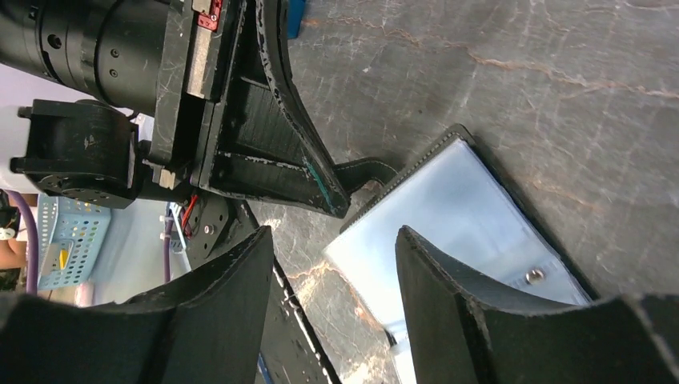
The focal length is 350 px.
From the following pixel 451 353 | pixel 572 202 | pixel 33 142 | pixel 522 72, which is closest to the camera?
pixel 451 353

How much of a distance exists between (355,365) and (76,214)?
61.1cm

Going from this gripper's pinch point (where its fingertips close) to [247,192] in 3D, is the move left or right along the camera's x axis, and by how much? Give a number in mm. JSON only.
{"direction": "left", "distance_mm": 47}

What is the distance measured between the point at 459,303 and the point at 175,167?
5.54 inches

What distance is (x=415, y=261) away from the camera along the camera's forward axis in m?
0.112

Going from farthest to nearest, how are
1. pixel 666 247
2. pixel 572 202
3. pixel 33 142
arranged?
pixel 33 142
pixel 572 202
pixel 666 247

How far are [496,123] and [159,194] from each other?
12.79 inches

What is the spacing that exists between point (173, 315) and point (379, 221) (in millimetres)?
142

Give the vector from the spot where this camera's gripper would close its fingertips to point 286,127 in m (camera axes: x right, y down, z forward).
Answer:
(-0.024, -0.050, 0.025)

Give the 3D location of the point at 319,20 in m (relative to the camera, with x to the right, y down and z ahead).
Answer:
(-0.015, -0.142, 0.284)

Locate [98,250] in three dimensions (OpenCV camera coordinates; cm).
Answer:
(-46.8, 11.1, 67.1)

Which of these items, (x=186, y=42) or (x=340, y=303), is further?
(x=340, y=303)

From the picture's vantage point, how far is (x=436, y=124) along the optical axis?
196 mm

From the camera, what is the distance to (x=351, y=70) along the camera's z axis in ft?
0.823

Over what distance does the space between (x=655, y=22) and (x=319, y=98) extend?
19.6cm

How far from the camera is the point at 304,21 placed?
0.299m

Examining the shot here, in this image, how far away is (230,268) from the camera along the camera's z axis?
0.096 metres

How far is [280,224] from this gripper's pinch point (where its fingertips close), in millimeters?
145

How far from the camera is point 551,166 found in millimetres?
153

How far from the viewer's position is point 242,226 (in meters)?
0.327

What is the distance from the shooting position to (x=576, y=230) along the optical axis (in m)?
0.143

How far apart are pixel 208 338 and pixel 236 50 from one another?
120mm

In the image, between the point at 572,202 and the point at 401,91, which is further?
the point at 401,91

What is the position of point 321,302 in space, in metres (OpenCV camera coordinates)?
(-0.011, 0.076, 0.243)

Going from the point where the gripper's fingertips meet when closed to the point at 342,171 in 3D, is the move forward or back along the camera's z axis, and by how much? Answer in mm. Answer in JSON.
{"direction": "forward", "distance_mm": 49}

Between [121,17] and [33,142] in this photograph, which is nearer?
[121,17]

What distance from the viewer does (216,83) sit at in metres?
0.149
